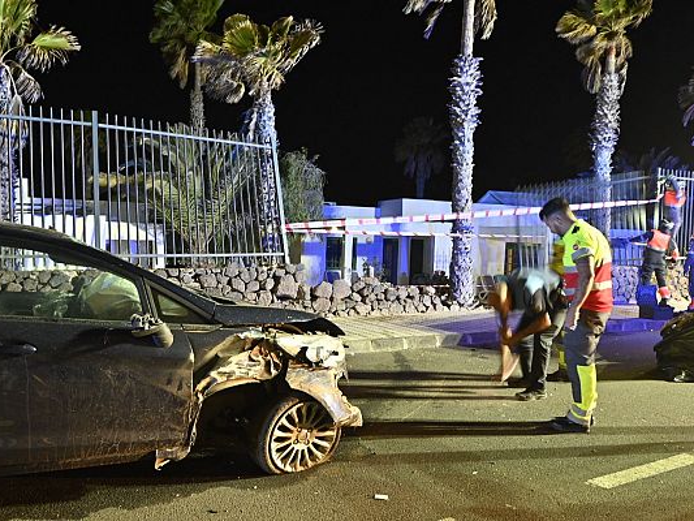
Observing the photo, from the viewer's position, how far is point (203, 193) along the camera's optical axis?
30.6 feet

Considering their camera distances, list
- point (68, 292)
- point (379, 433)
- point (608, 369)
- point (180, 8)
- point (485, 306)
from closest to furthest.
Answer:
point (68, 292) < point (379, 433) < point (608, 369) < point (485, 306) < point (180, 8)

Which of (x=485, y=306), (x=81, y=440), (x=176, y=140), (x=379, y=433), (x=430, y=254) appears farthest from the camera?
(x=430, y=254)

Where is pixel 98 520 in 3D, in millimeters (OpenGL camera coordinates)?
(-1325, -1385, -3327)

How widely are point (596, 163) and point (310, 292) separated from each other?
1257 centimetres

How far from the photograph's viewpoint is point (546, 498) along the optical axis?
391 centimetres

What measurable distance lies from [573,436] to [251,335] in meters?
2.80

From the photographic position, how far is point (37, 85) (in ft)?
39.3

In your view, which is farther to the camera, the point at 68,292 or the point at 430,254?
the point at 430,254

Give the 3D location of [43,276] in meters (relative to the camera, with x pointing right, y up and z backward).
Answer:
(-3.24, -0.17, -6.63)

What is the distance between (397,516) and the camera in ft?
11.7

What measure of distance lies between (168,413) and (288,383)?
0.79 metres

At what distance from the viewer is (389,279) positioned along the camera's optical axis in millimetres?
27801

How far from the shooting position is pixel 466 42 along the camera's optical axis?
41.3 ft

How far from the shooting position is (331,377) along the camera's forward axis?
13.9ft

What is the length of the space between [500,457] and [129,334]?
2.74 m

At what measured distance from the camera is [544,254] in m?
13.6

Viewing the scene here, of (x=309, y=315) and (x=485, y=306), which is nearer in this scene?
(x=309, y=315)

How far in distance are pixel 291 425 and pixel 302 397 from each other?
0.19 metres

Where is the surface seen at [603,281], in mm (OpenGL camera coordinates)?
(2100, -177, -5419)

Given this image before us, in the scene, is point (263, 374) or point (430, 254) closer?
point (263, 374)

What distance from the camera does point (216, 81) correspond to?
14.1 meters

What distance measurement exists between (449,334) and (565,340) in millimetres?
3880
